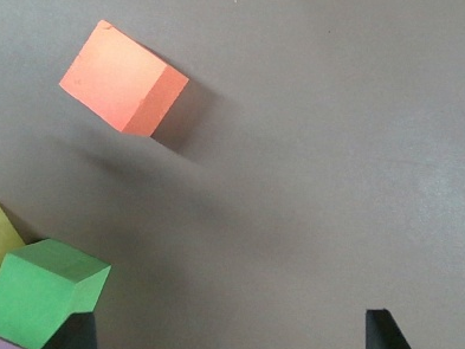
### Panning which way, left or right, would be a mistake if you want the green block at pixel (x=47, y=282) centred in the shot?
right

### To slide the orange block at pixel (x=115, y=77) away from the centre of the photo, which side of it should I push, left or right?
right

### If detections are sorted by top-left-origin y in ascending order, which comes first, the green block at pixel (x=47, y=282) or the orange block at pixel (x=115, y=77)?
the orange block

### Which side of the photo is the green block at pixel (x=47, y=282) on, left or right?
left

